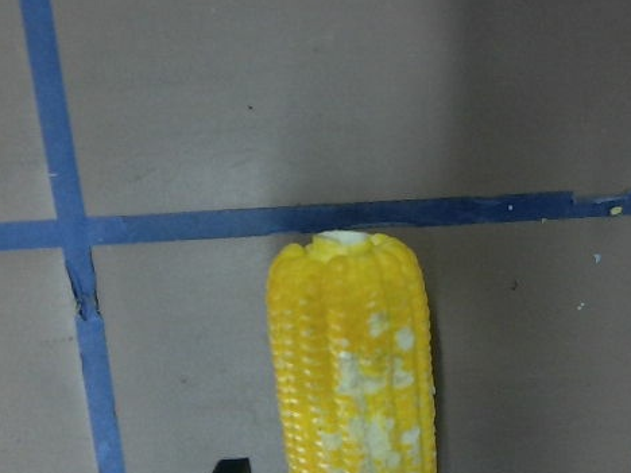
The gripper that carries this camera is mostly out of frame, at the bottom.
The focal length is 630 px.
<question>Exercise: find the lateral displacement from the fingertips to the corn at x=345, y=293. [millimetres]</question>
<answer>left 25</answer>
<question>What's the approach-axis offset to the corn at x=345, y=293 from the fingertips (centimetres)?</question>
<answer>2.4</answer>
